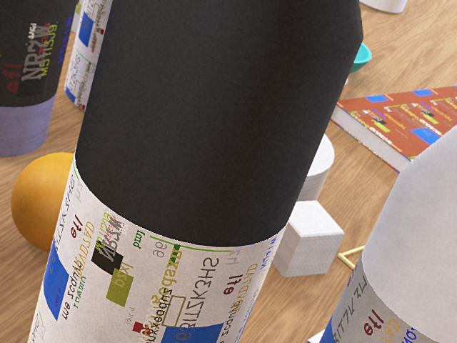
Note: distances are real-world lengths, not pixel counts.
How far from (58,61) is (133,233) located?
0.995 ft

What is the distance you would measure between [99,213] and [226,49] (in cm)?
8.2

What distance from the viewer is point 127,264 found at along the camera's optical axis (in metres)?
0.317

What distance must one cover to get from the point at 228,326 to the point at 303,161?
7.7 cm

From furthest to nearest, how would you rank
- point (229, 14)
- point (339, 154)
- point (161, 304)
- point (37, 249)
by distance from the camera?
point (339, 154) > point (37, 249) > point (161, 304) > point (229, 14)

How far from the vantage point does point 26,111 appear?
0.585 m

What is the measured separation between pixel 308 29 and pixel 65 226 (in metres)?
0.125

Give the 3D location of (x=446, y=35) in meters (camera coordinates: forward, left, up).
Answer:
(1.124, -0.279, 0.174)

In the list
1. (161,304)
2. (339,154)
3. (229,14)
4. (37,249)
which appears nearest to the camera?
(229,14)

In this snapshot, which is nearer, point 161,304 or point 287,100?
point 287,100

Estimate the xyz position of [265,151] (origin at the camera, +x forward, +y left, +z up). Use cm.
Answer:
(29.4, -1.3, 0.7)

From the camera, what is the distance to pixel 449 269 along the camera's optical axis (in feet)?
0.987

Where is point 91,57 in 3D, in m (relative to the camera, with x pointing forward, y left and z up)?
(0.652, 0.102, 0.084)

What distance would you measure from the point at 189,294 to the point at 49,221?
0.195 m

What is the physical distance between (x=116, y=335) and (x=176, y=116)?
96 millimetres

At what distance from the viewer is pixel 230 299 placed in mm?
333

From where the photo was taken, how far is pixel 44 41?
1.844ft

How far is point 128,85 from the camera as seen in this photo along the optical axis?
292mm

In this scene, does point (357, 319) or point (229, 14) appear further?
point (357, 319)

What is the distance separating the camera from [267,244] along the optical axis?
12.92 inches

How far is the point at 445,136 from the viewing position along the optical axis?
32.2 centimetres

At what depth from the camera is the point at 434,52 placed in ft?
3.454
